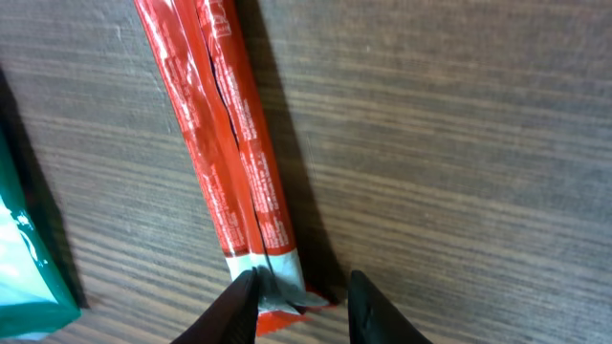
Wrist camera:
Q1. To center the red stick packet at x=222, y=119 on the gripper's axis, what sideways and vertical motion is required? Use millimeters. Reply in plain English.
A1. The alignment correction needed for the red stick packet at x=222, y=119 in the gripper's own frame is 23mm to the left and 47mm up.

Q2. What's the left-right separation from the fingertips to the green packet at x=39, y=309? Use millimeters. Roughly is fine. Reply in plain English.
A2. Relative to the jaws, the side-to-side position of the green packet at x=39, y=309 is 116mm to the left.

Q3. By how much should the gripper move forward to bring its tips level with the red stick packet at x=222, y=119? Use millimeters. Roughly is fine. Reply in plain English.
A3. The approach depth from the fingertips to the red stick packet at x=222, y=119 is about 17mm.

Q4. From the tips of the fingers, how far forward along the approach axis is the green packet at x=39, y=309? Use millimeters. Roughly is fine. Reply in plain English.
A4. Measured along the approach axis, the fingertips are short of the green packet at x=39, y=309 by 25mm.

